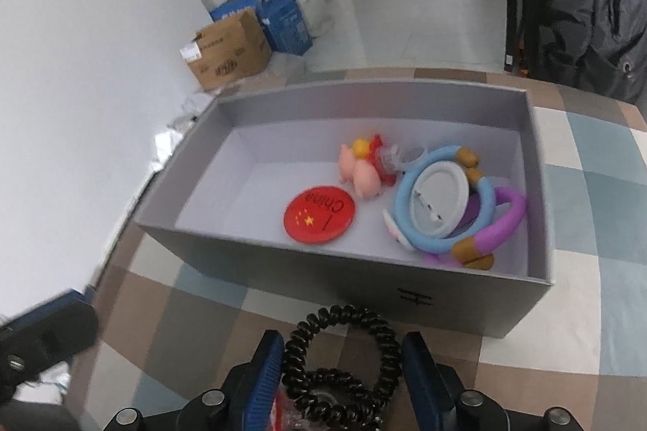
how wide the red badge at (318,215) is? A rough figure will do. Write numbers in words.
four centimetres
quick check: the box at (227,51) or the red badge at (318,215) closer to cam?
the red badge
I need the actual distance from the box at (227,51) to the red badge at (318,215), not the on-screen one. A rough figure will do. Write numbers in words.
one hundred two centimetres
